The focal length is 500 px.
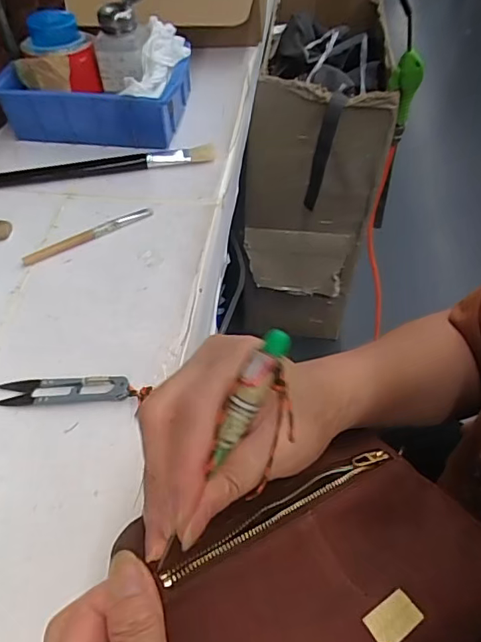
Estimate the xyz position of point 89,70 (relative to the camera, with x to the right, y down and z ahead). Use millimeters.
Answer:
(-171, -284, 566)

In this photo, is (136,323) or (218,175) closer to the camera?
(136,323)

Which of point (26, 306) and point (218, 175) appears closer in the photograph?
point (26, 306)

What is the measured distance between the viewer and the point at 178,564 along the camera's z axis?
22.1 centimetres

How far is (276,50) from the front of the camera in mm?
1028

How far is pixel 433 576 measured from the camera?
0.24m

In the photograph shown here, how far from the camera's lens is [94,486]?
1.123 ft

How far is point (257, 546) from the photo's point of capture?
23.4cm

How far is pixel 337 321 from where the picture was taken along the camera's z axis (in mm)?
1387

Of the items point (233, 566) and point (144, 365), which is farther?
point (144, 365)

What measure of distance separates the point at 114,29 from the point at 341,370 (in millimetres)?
477

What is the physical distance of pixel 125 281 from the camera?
452 mm

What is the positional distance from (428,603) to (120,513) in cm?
19.2

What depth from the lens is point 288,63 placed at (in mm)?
1053

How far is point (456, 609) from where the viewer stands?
232 millimetres

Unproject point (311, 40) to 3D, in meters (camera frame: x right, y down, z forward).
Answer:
(0.153, -0.604, 1.069)

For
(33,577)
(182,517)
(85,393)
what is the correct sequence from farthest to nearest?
(85,393), (33,577), (182,517)

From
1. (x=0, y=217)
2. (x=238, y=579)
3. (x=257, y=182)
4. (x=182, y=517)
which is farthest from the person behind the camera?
(x=257, y=182)

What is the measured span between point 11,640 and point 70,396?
15.3 centimetres

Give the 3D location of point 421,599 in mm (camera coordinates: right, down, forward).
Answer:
(84, 129, 233)

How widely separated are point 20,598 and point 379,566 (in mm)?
210

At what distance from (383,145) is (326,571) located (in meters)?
0.80

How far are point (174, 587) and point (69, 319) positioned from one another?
269 millimetres
